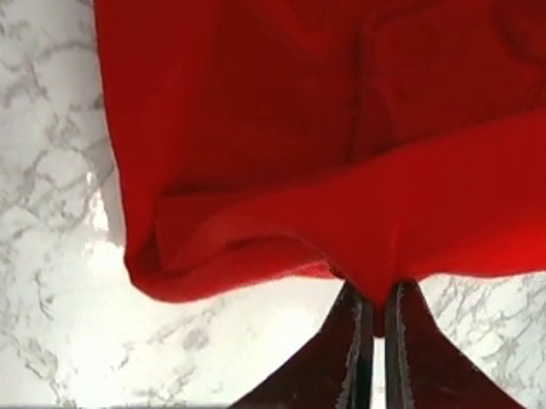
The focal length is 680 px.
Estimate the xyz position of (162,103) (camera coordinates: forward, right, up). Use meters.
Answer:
(0.250, -0.038, 0.036)

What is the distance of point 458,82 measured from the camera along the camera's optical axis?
299 mm

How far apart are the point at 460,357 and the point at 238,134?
0.619ft

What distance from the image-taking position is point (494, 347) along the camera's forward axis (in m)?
0.446

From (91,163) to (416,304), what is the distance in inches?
6.90

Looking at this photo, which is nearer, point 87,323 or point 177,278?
point 177,278

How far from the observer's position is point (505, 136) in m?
0.185

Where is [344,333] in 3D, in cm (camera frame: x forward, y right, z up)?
(10.5, 1.1, -2.0)

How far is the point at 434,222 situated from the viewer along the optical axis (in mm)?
159

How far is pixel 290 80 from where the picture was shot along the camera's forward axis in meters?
0.269

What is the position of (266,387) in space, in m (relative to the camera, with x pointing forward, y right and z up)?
(0.087, -0.001, -0.023)

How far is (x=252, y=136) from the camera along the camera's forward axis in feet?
0.894

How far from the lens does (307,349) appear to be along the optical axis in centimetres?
10.0

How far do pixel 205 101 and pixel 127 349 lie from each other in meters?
0.122

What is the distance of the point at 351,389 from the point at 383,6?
0.713 ft

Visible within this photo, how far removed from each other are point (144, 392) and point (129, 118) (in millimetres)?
143

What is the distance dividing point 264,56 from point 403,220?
12.7 centimetres

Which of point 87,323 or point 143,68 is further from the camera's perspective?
point 87,323

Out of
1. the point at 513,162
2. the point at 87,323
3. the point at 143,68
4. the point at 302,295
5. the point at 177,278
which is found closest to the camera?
the point at 513,162

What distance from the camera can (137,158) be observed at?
25.7cm

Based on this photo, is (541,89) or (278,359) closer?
(541,89)

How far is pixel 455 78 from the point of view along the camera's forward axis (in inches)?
11.70

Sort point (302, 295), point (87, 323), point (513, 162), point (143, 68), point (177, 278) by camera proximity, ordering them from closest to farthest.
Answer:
point (513, 162)
point (143, 68)
point (177, 278)
point (87, 323)
point (302, 295)
